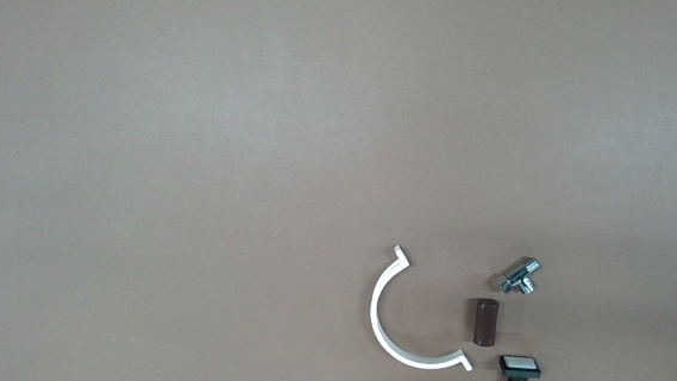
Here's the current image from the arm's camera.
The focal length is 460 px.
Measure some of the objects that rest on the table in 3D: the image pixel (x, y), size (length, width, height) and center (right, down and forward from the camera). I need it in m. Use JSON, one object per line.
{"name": "dark brown cylinder", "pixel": [487, 310], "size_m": [0.063, 0.028, 0.026], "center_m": [0.200, 0.177, 0.602]}
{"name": "white curved plastic part", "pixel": [457, 357], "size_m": [0.198, 0.093, 0.022], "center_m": [0.096, 0.182, 0.617]}

